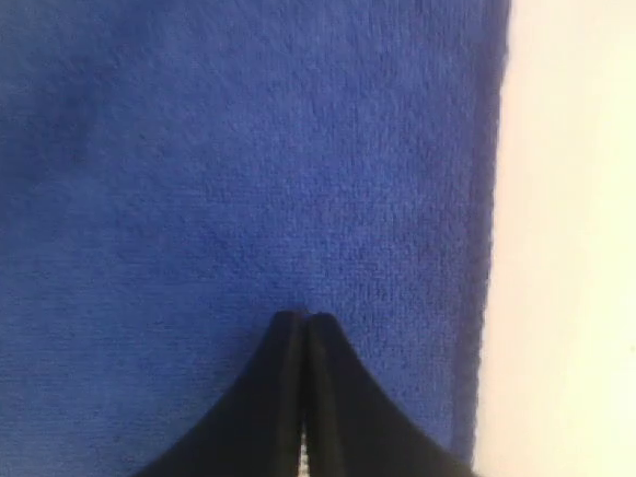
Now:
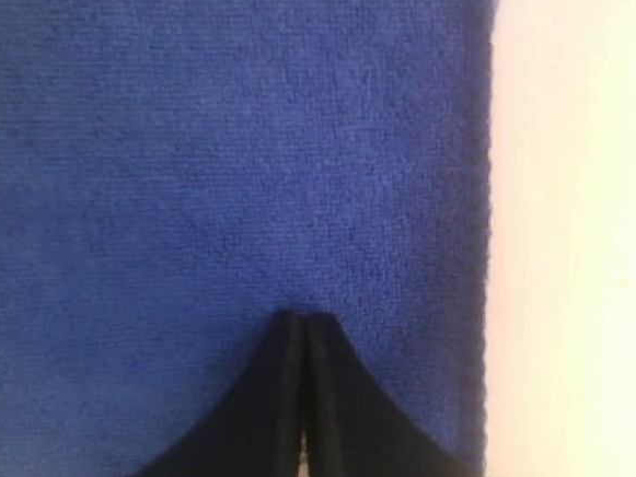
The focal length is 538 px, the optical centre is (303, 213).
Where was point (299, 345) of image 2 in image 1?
on the gripper
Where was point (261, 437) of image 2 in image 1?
on the gripper
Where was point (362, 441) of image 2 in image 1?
on the gripper
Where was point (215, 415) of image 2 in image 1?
on the gripper
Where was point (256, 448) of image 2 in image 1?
on the gripper
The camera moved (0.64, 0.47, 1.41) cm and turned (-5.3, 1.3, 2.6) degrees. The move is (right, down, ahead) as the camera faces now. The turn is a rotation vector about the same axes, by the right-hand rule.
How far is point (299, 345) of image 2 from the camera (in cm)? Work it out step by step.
Same point in image 1: it moves with the camera, so can't triangulate
Depth by eye: about 10.0 cm
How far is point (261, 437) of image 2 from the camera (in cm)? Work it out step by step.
Same point in image 1: it moves with the camera, so can't triangulate
Depth by eye: about 7.1 cm
